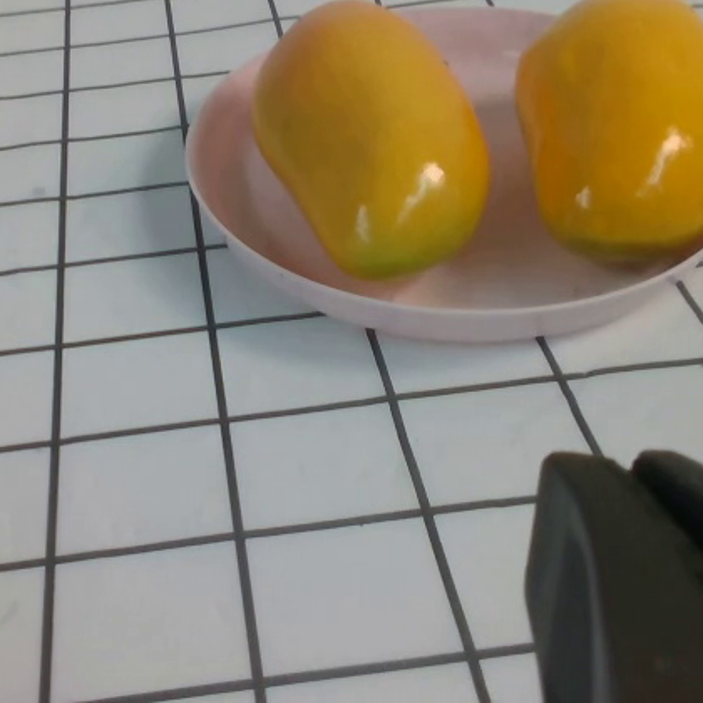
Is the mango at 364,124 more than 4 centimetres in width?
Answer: yep
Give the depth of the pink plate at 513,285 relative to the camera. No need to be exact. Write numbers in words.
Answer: thirty-one centimetres
